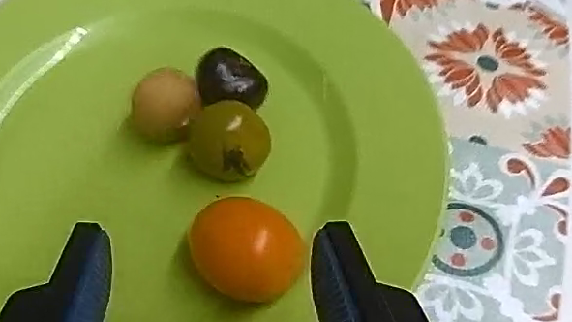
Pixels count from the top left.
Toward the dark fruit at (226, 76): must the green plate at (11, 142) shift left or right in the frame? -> right
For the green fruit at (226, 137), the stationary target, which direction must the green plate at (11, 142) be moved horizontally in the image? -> right
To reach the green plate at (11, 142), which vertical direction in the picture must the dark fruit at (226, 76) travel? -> down
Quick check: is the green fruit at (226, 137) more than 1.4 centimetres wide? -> yes
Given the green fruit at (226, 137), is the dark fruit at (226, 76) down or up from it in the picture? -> up
